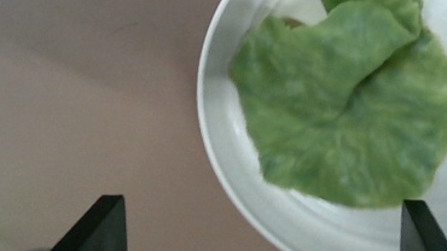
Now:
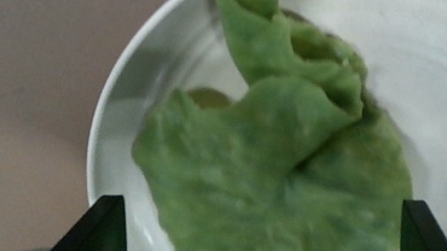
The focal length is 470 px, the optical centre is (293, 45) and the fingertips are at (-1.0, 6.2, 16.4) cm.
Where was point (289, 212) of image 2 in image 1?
[355, 121]
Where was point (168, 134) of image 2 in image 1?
[259, 54]
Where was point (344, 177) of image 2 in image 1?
[403, 89]
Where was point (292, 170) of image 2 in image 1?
[360, 83]
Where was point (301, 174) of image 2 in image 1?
[367, 87]
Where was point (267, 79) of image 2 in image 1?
[345, 3]
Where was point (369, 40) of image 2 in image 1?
out of view
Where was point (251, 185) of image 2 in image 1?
[327, 95]
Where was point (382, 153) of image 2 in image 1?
[435, 69]
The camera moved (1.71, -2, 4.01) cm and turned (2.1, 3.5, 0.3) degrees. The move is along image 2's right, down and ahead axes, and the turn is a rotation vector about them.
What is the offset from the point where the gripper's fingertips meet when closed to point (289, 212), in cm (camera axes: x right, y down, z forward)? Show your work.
Match in image 1: (355, 121)
Lens distortion: small
Without the rotation = (355, 121) rotated by (-2.1, -3.5, -0.3) degrees = (327, 138)
Shift in y = 138 − 212 = -74 px
Pixels from centre = 138 − 45 = 93 px
Depth = (focal length × move down − pixels from centre × move ahead) / shift = (470 × (-2) − 93 × 4.01) / (-74) = (-940 − 372.93) / (-74) = -1312.93 / (-74) = 17.7 cm
Right of the camera = (x − centre x) × depth / focal length = (289 − 293) × 17.7 / 470 = -0.2 cm
Down from the camera = (y − centre y) × depth / focal length = (212 − 45) × 17.7 / 470 = 6.3 cm
Offset = (right, down, depth) − fingertips = (-0.2, 6.3, 17.7) − (-1.0, 6.2, 16.4) = (0.8, 0.1, 1.3) cm
Would closing now pinch that exact spot? maybe
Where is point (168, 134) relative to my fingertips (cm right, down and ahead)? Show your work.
Match in image 1: (259, 54)
Lens distortion: small
Without the rotation = (259, 54) rotated by (-2.1, -3.5, -0.3) degrees = (230, 72)
Shift in x = 230 − 168 = 62 px
Pixels from centre = 230 − 293 = -63 px
Depth = (focal length × move right − pixels from centre × move ahead) / shift = (470 × 1.71 − (-63) × 4.01) / 62 = (803.7 − (-252.63)) / 62 = 1056.33 / 62 = 17.0 cm
Right of the camera = (x − centre x) × depth / focal length = (168 − 293) × 17.0 / 470 = -4.5 cm
Down from the camera = (y − centre y) × depth / focal length = (134 − 45) × 17.0 / 470 = 3.2 cm
Offset = (right, down, depth) − fingertips = (-4.5, 3.2, 17.0) − (-1.0, 6.2, 16.4) = (-3.5, -3.0, 0.6) cm
Would closing now pinch that exact spot? no
